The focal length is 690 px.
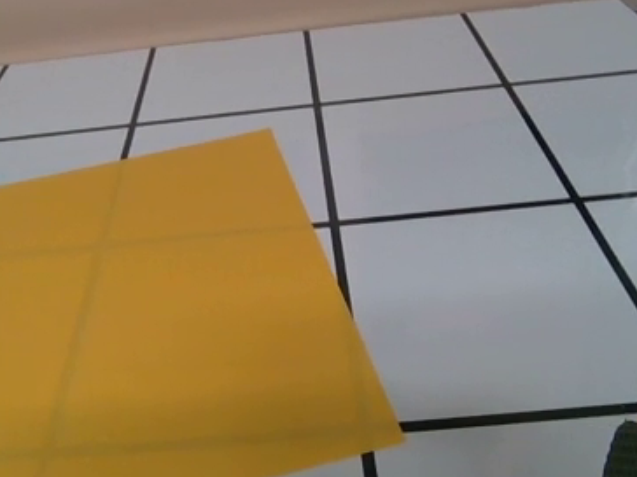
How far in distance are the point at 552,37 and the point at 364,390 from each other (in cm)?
27.3

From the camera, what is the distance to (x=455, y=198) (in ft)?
0.988

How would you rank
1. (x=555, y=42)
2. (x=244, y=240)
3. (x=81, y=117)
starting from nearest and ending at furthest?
(x=244, y=240) < (x=81, y=117) < (x=555, y=42)

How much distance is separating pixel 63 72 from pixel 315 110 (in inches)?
6.85

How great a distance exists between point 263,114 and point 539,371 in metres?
0.200

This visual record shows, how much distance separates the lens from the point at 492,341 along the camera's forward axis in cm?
24.1

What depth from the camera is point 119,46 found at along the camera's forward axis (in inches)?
18.33

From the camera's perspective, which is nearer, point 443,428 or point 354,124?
point 443,428

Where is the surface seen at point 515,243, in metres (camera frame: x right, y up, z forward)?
(0.076, -0.002, 0.278)

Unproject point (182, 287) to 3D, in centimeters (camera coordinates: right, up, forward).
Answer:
(-5.4, -1.9, 27.0)

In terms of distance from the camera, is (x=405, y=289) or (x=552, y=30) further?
(x=552, y=30)

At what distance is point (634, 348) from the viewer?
23.6cm

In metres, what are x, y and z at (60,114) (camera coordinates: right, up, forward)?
(-0.148, 0.071, 0.381)

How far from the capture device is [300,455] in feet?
0.696

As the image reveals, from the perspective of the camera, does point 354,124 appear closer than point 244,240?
No

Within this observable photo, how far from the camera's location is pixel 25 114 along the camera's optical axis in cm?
38.4

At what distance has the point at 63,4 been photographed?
44.1 centimetres

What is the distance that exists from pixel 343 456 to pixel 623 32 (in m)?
0.316

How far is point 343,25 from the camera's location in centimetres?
47.5

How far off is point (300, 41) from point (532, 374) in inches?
10.70

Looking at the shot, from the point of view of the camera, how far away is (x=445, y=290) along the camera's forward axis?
26.0 cm

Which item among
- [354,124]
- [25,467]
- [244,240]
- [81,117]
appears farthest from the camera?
[81,117]

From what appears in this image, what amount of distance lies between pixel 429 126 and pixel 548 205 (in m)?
0.077
